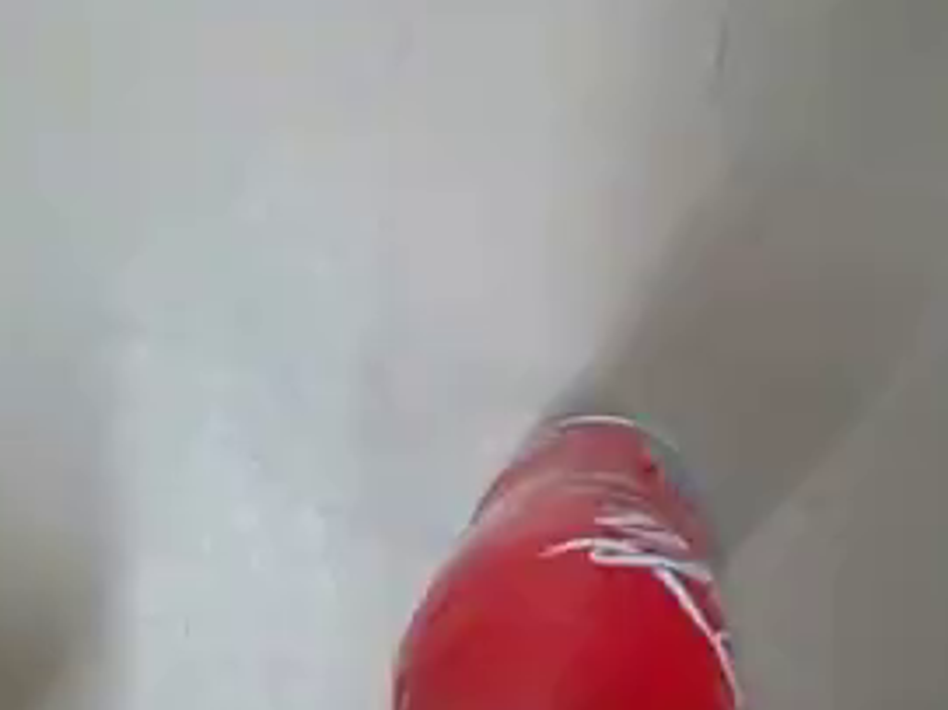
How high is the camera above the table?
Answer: 30.0 cm
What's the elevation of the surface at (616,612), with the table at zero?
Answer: 12.3 cm
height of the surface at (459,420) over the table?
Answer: 0.0 cm
